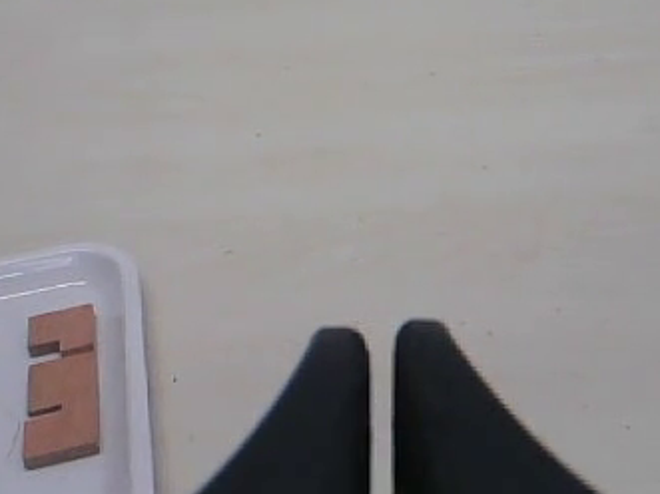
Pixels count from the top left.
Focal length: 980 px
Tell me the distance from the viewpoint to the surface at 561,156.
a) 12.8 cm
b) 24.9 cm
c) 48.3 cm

c

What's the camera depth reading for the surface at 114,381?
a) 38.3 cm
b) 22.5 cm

a

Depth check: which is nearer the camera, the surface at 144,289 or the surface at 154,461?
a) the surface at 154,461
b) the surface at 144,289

a

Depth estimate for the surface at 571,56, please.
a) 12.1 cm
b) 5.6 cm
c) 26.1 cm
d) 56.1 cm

d

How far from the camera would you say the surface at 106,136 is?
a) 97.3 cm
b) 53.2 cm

b

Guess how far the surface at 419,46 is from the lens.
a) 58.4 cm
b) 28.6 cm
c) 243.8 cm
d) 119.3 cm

a

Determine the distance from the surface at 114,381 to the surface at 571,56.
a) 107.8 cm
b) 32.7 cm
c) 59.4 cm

b

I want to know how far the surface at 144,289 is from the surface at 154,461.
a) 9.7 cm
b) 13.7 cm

a

